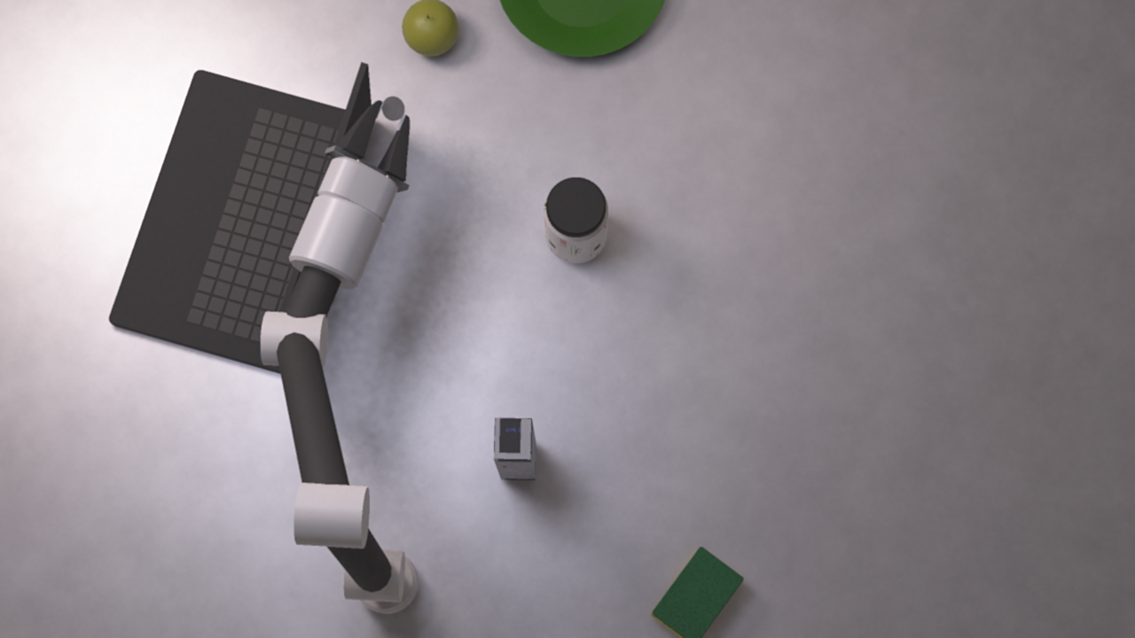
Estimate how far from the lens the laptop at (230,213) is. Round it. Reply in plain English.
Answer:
The laptop at (230,213) lies at roughly 205 cm from the camera.
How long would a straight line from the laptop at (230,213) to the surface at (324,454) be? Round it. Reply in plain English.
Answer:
The actual distance between the laptop at (230,213) and the surface at (324,454) is close to 58 cm.
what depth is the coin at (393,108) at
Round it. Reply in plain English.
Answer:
The depth of the coin at (393,108) is 179 cm.
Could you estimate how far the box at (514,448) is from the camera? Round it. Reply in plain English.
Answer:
Looking through the camera, the box at (514,448) is about 182 cm away.
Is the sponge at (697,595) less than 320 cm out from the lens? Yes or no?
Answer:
yes
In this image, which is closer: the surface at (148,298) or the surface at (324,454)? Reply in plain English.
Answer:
Of the surface at (148,298) and the surface at (324,454), the lower depth value goes to the surface at (324,454).
